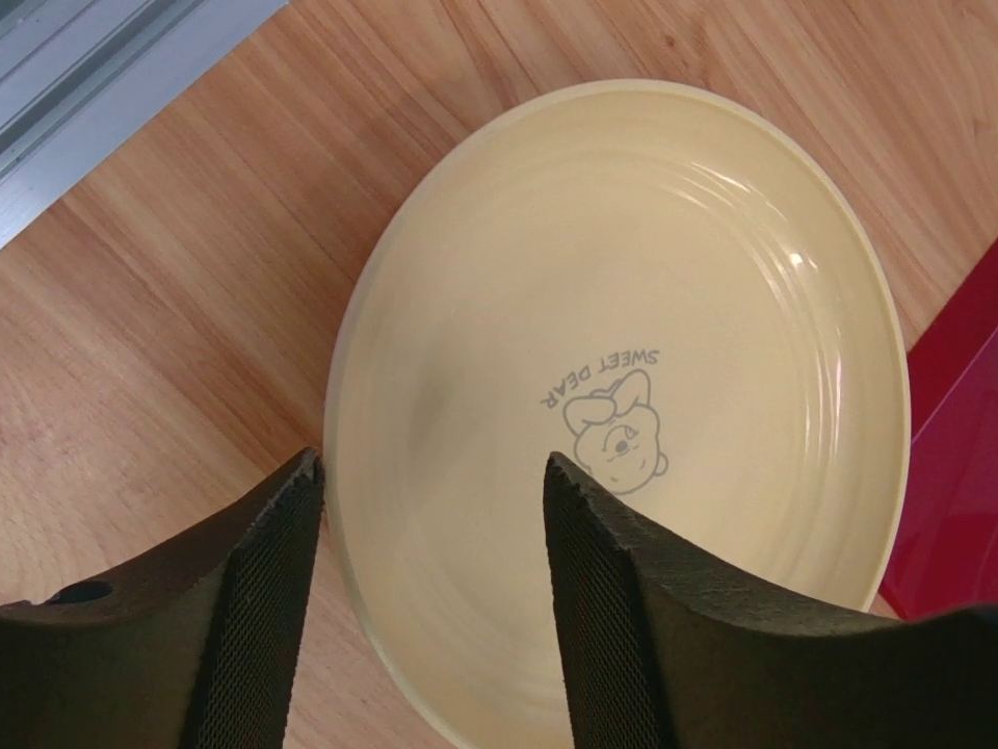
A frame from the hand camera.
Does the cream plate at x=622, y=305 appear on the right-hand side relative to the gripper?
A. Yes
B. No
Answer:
A
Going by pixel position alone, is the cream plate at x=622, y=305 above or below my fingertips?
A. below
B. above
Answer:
B
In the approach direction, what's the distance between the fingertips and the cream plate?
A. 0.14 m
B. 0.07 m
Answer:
B
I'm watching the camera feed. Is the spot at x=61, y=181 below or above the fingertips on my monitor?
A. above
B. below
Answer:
A
